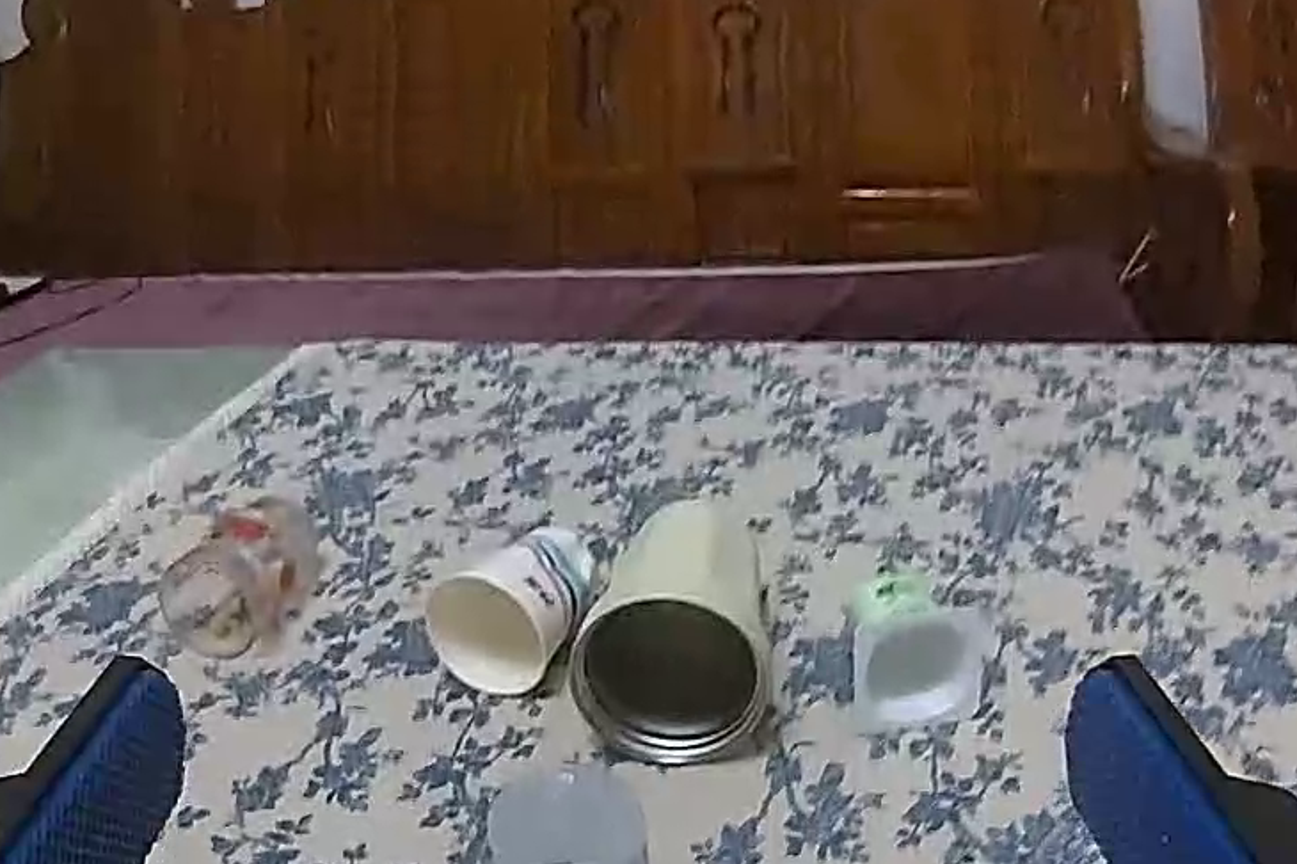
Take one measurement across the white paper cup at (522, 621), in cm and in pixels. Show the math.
Actual size: about 6.6 cm
Edge pixels: (487, 555), (548, 669)
Apparent size = sqrt((548 - 487)^2 + (669 - 555)^2) = 129 px
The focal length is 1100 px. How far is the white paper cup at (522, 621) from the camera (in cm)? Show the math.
Depth = focal length * actual size / apparent size = 1100 * 6.6 / 129 = 56.3 cm
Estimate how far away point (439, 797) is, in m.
0.483
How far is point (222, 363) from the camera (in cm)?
107.2
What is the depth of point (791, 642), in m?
0.575
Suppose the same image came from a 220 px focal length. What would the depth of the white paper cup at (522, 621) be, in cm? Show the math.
Depth = focal length * actual size / apparent size = 220 * 6.6 / 129 = 11.3 cm
